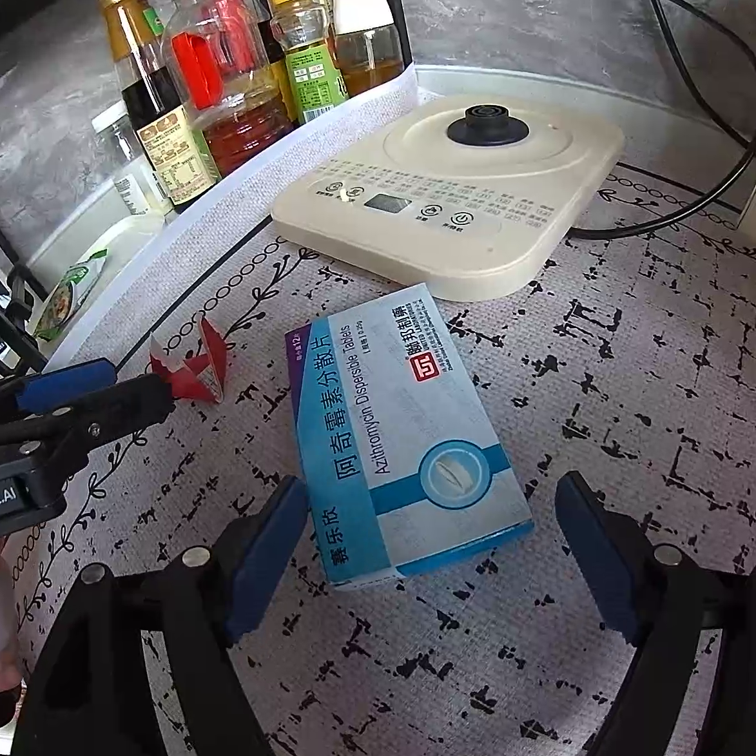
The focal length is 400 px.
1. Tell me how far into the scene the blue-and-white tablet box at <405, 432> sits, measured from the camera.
About 12.6 cm.
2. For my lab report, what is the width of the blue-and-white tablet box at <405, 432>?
Somewhere near 6.3 cm.
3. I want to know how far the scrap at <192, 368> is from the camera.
The camera is 18.3 cm from the scrap at <192, 368>.
